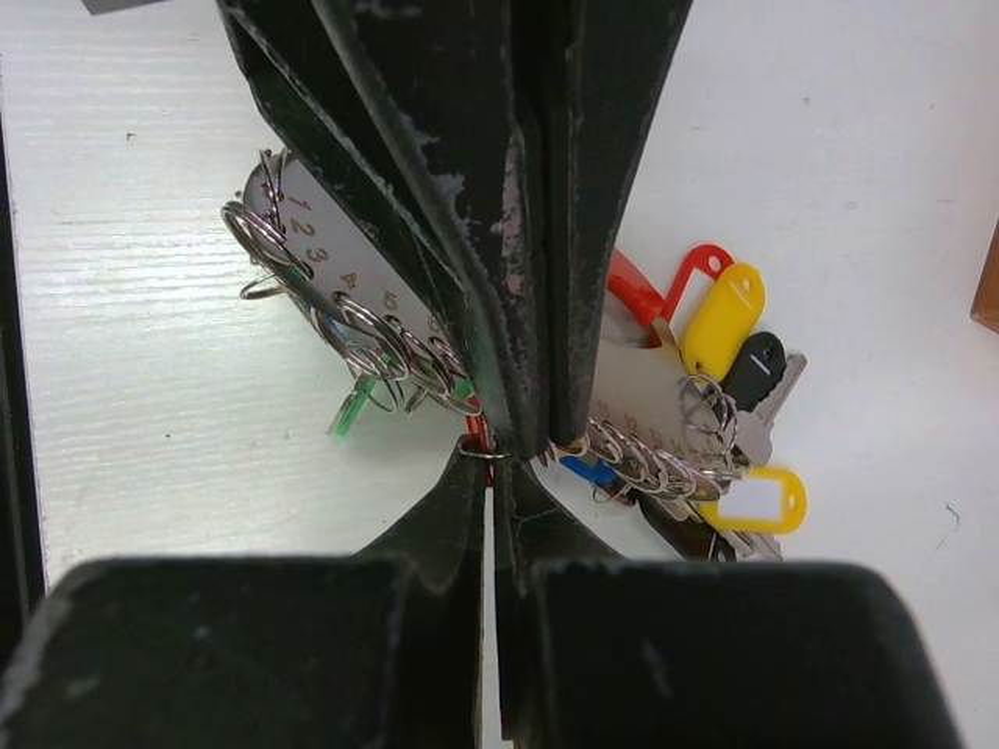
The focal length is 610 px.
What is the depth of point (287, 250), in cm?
13.9
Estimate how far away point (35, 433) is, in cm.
16.8
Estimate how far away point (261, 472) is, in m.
0.179
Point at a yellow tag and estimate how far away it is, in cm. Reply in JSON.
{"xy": [723, 323], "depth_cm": 20.7}
